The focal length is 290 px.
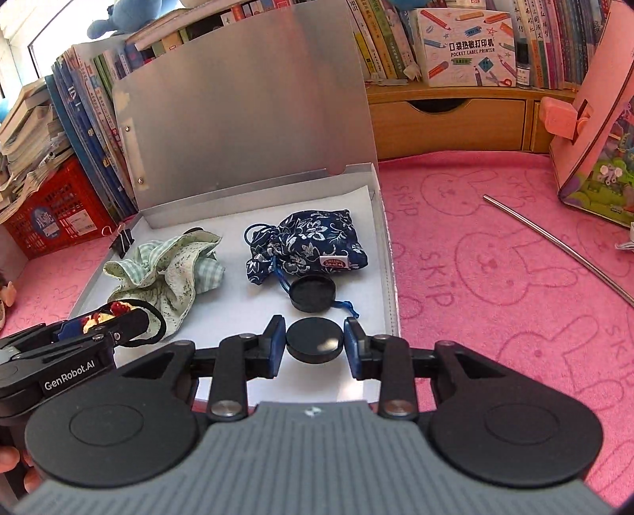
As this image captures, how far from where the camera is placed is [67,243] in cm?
41.9

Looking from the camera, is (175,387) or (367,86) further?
(367,86)

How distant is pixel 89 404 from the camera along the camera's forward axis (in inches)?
1.79

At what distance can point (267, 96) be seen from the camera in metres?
0.277

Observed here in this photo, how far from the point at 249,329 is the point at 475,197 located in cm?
24.2

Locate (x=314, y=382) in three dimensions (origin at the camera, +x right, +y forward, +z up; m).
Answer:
(0.001, 0.167, -0.080)

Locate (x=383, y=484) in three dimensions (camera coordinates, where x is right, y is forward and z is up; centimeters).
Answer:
(1.1, 3.6, -3.8)

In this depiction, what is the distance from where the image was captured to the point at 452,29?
222 mm

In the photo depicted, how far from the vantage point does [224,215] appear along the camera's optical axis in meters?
0.328

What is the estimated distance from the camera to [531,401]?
0.048 m

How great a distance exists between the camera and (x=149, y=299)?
0.214 metres

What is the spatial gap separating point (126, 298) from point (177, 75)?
10.02 inches

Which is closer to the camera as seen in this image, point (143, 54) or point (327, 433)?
point (327, 433)

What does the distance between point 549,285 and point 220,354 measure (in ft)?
0.740

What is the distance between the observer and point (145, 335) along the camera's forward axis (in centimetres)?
20.1

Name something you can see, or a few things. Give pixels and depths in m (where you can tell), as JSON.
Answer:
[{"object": "metal rod", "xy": [555, 241], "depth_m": 0.193}, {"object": "black round disc", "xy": [315, 342], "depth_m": 0.138}, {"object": "pink toy house", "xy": [594, 130]}, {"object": "black round lid", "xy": [313, 292], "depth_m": 0.212}]

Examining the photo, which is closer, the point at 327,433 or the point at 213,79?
the point at 327,433

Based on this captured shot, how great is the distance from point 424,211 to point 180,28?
0.350 meters
